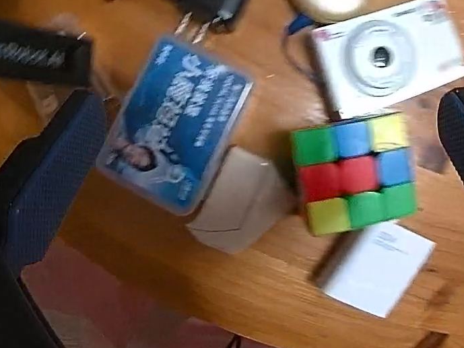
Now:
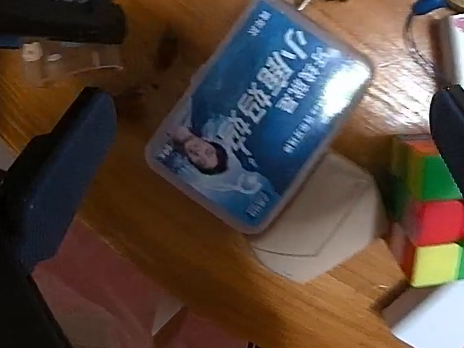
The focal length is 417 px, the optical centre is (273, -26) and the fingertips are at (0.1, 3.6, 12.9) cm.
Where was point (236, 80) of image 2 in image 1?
[153, 97]
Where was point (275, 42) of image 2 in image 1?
[176, 66]
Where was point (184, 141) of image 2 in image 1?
[123, 148]
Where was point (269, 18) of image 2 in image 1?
[171, 50]
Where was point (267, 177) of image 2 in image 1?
[188, 167]
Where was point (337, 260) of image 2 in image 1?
[259, 232]
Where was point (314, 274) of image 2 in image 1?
[243, 247]
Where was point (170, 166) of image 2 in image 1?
[115, 169]
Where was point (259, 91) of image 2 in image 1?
[170, 103]
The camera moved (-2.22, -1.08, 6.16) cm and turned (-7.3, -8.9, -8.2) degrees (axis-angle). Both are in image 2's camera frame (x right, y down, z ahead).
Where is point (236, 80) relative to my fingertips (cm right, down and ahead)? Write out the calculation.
Match in image 1: (153, 97)
Lens distortion: too large to triangulate
Depth by eye ≈ 15.7 cm
Right of the camera = (x - centre x) * depth / focal length = (236 - 273) * 15.7 / 417 = -1.4 cm
Down from the camera = (y - centre y) * depth / focal length = (80 - (-26)) * 15.7 / 417 = 4.0 cm
From the fingertips = (right, down, depth) - fingertips = (-1.4, 4.0, 15.7) - (0.1, 3.6, 12.9) = (-1.5, 0.4, 2.8) cm
Between the fingers? no
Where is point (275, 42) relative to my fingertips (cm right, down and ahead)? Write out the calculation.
Match in image 1: (176, 66)
Lens distortion: too large to triangulate
Depth by eye ≈ 16.0 cm
Right of the camera = (x - centre x) * depth / focal length = (275 - 273) * 16.0 / 417 = 0.1 cm
Down from the camera = (y - centre y) * depth / focal length = (42 - (-26)) * 16.0 / 417 = 2.6 cm
From the fingertips = (right, down, depth) - fingertips = (0.1, 2.6, 16.0) - (0.1, 3.6, 12.9) = (0.0, -1.0, 3.1) cm
Between the fingers? no
